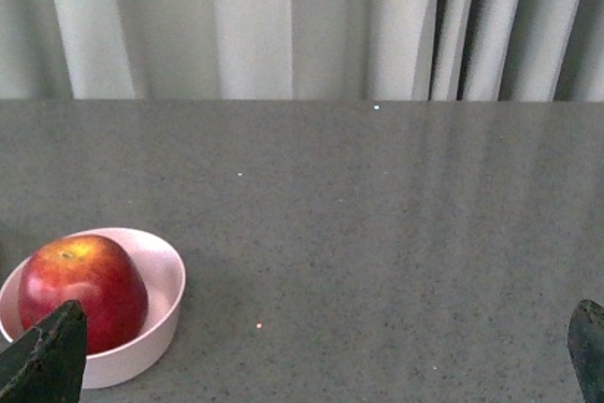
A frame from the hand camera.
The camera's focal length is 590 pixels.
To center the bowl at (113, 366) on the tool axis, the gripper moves 0.108 m left and 0.200 m down.
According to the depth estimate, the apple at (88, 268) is 0.356 m from the camera.
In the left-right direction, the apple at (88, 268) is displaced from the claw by 0.125 m left.
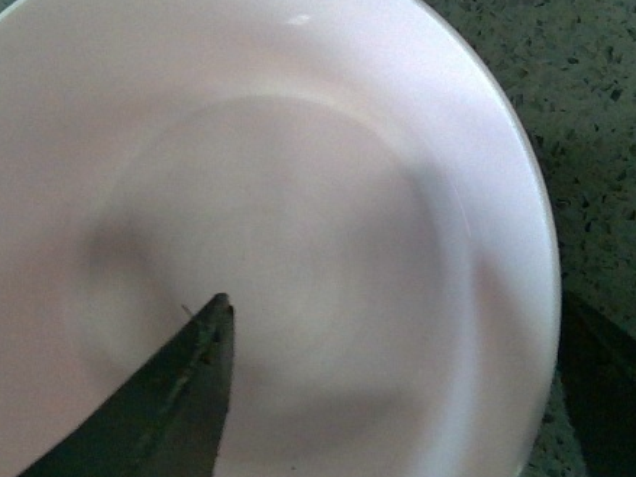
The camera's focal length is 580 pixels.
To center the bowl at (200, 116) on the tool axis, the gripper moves 0.042 m left and 0.014 m up.
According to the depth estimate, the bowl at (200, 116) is 0.139 m from the camera.
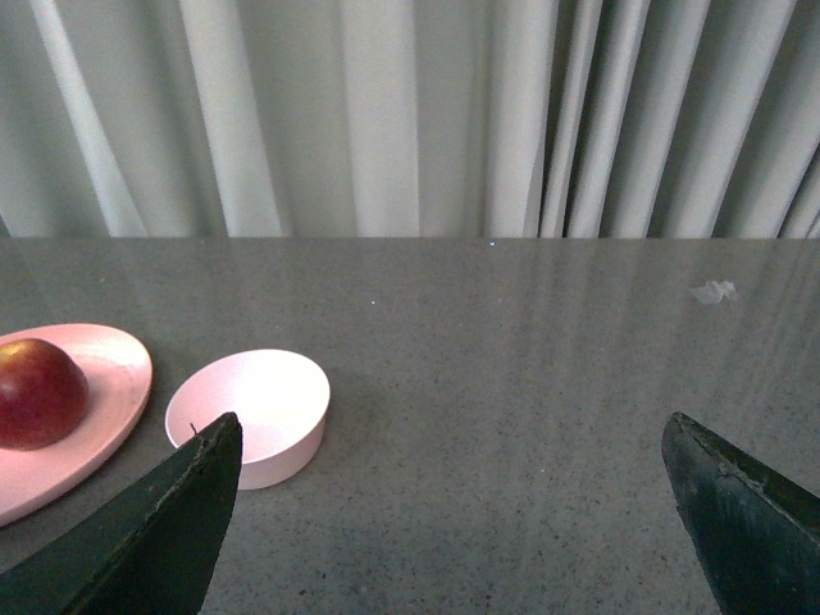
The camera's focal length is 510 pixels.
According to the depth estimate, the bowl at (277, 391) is 0.435 m from the camera.
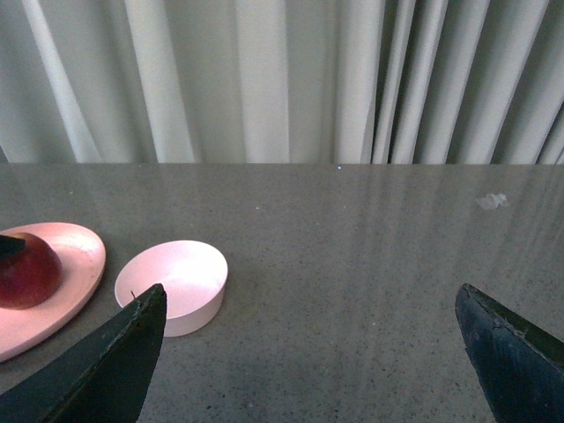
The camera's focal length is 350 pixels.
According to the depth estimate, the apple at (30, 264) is 0.380 m from the camera.
